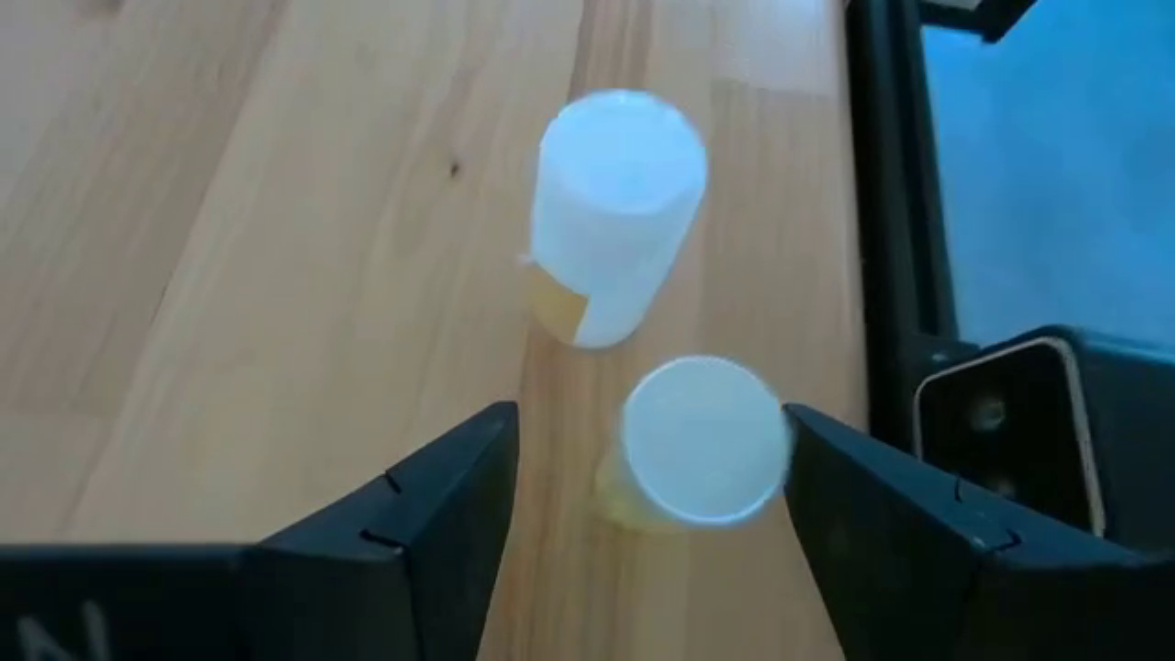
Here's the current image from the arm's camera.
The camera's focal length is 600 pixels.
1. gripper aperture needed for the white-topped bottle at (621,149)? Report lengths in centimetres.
3.2 cm.
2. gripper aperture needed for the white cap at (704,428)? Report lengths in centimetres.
2.6 cm.
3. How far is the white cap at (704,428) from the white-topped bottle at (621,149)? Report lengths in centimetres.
5.4 cm.
